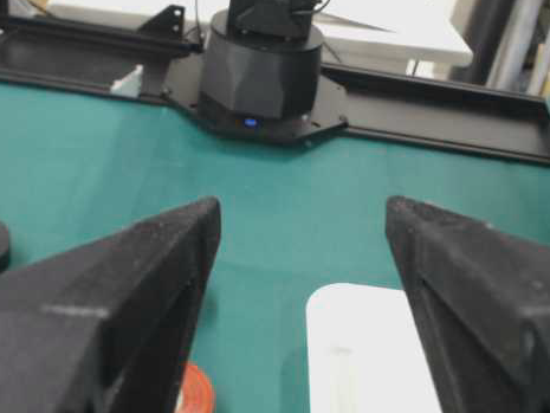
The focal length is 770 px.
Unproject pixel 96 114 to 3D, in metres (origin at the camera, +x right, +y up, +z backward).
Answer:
(-0.184, 0.095, -0.793)

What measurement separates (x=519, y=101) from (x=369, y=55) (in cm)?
45.1

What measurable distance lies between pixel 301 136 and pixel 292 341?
303 mm

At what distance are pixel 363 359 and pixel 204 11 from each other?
0.773 metres

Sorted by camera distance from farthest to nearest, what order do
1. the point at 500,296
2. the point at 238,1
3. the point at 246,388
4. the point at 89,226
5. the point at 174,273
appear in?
the point at 238,1 → the point at 89,226 → the point at 246,388 → the point at 174,273 → the point at 500,296

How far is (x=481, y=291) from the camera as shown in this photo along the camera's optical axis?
8.3 centimetres

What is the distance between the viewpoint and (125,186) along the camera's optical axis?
2.268 ft

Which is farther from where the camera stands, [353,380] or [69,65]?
[69,65]

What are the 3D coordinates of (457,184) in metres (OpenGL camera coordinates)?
(0.190, 0.023, -0.801)

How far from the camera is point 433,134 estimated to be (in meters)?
0.902

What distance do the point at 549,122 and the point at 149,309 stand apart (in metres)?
0.987

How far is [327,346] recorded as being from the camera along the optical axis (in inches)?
21.04

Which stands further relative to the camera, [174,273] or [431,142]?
[431,142]

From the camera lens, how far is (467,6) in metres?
2.800

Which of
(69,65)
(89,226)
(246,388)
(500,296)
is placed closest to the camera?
(500,296)

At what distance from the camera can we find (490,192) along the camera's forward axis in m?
0.799

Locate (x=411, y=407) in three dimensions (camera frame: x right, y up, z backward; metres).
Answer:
(0.021, -0.031, -0.119)

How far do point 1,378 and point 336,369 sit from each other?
48.2 centimetres

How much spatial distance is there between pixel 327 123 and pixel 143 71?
9.26 inches

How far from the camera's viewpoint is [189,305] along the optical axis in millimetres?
99

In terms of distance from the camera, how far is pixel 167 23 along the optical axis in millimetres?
1085

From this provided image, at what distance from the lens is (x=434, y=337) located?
3.49 inches

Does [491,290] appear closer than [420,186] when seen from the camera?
Yes
